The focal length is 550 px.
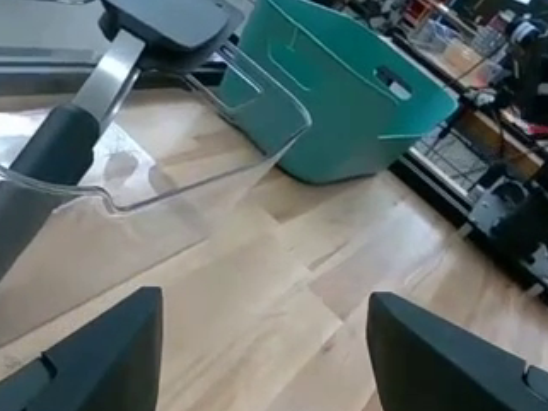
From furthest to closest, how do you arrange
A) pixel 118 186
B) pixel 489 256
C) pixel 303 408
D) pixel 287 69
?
pixel 489 256 → pixel 287 69 → pixel 118 186 → pixel 303 408

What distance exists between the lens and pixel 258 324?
0.34m

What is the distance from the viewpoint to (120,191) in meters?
0.37

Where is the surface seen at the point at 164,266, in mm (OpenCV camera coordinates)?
(-67, 38, 333)

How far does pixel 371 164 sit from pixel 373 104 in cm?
11.9

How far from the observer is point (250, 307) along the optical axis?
13.93 inches

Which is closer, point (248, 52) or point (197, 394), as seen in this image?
point (197, 394)

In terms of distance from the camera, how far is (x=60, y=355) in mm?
73

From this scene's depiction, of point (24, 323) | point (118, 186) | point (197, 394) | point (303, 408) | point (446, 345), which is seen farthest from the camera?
point (118, 186)

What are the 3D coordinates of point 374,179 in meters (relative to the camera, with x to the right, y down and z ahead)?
(0.116, -0.030, 0.670)

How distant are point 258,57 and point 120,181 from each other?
0.23 m

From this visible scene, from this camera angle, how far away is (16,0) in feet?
1.14

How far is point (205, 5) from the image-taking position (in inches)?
15.32

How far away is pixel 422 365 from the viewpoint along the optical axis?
8.4 cm

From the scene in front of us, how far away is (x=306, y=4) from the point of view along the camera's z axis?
26.02 inches

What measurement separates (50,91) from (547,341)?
1.785ft

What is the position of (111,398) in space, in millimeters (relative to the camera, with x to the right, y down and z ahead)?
(-21, 25, 69)

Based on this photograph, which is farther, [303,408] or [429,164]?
[429,164]

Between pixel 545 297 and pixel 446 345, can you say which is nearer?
pixel 446 345

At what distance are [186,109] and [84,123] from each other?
0.808ft

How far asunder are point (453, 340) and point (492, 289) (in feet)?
1.91

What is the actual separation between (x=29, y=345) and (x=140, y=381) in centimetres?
18.4

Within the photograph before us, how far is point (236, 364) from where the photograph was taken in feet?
1.01
